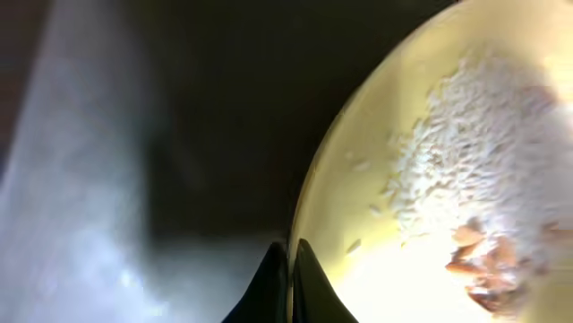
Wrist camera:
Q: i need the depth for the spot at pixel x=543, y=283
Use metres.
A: That's 0.137 m.
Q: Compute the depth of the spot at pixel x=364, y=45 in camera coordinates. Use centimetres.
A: 11.9 cm from the camera.
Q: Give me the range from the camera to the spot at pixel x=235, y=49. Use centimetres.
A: Approximately 10.4 cm.
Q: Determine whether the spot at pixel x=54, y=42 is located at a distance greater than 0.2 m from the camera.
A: No.
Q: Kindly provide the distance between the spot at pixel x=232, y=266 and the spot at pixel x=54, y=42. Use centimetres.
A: Estimated: 9.6 cm.
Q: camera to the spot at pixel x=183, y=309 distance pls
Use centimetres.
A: Close to 11.1 cm.
